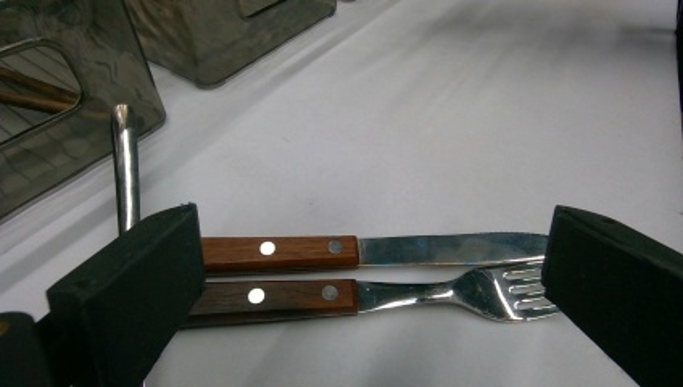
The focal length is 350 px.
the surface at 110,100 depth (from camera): 16.3 cm
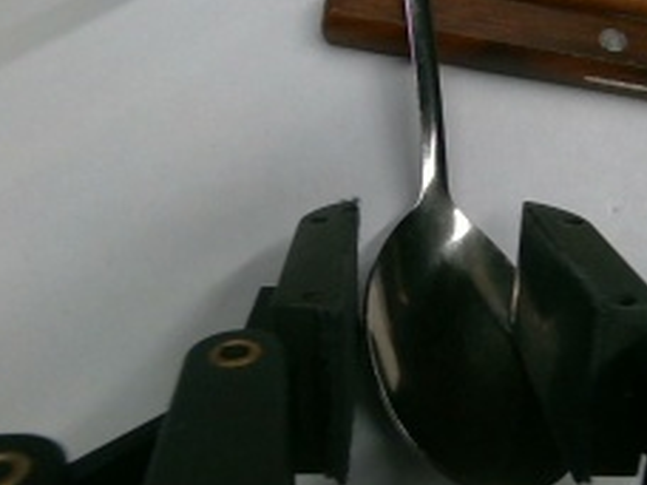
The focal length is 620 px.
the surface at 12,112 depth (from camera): 13.4 cm
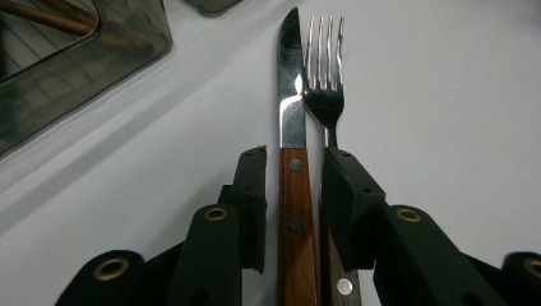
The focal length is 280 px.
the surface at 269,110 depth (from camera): 15.1 cm
